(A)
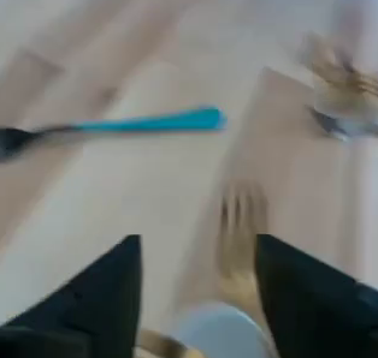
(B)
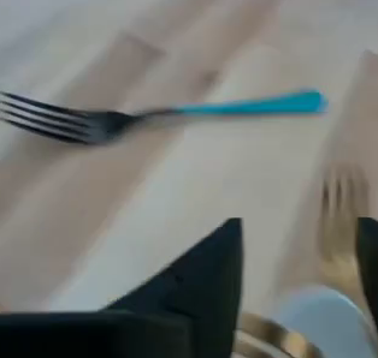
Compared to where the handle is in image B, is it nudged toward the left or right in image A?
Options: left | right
left
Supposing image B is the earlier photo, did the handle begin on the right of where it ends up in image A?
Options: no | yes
yes
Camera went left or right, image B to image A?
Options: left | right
right
